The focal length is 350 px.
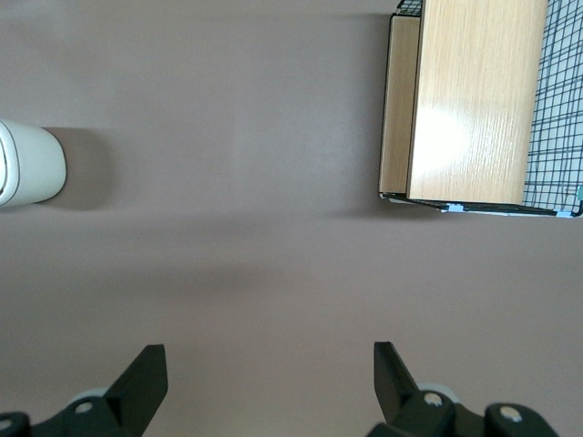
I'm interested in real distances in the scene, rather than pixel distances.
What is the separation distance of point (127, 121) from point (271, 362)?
495mm

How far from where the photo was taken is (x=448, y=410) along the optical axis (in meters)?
0.090

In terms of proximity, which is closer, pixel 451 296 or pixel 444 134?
pixel 444 134

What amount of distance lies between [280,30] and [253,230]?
0.339 metres

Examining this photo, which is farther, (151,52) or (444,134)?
(151,52)

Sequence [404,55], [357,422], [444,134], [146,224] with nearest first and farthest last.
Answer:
[444,134]
[404,55]
[146,224]
[357,422]

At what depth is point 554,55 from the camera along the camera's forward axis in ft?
1.416

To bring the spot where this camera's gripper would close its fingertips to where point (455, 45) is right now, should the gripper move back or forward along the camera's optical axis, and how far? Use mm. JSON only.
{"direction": "forward", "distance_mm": 285}

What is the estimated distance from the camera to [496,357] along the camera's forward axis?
2.166 ft

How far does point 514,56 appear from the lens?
1.462ft

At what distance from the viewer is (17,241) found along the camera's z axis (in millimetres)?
607

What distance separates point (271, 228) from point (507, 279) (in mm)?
445

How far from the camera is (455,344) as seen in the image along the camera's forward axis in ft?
2.147

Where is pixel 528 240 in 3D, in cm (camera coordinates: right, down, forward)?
(42.5, 3.9, 63.5)

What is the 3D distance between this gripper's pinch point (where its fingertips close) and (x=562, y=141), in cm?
44.4

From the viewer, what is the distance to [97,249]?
24.15 inches

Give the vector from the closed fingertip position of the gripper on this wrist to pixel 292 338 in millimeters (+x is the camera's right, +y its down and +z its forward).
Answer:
(5, 165, 489)

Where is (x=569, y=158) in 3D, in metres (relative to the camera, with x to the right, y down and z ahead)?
(0.316, -0.070, 0.400)

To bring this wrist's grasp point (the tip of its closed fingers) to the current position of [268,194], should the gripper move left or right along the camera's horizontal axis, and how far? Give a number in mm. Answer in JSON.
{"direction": "left", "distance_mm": 38}

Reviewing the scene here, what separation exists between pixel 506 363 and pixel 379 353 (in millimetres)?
681

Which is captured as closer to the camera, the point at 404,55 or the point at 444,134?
the point at 444,134

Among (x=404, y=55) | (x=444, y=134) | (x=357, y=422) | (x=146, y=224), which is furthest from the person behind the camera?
(x=357, y=422)

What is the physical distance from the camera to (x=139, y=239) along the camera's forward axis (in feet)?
2.013

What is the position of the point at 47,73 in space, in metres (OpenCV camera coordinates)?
(-0.409, -0.241, 0.574)

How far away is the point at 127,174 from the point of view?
59.9cm

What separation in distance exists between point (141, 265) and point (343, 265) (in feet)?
1.178

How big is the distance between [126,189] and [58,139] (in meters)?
0.138
